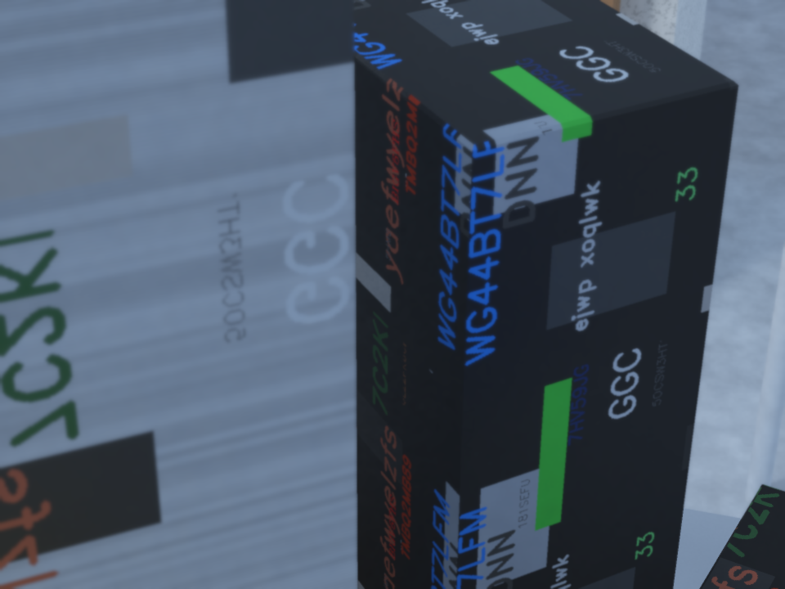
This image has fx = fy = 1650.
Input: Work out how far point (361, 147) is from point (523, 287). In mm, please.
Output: 49 mm
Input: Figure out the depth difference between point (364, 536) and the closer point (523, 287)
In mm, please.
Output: 78 mm
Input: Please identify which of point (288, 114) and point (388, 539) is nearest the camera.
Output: point (288, 114)
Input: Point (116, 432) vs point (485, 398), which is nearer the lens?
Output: point (116, 432)
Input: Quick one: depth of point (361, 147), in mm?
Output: 354 mm
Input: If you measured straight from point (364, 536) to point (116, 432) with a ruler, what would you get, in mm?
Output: 175 mm
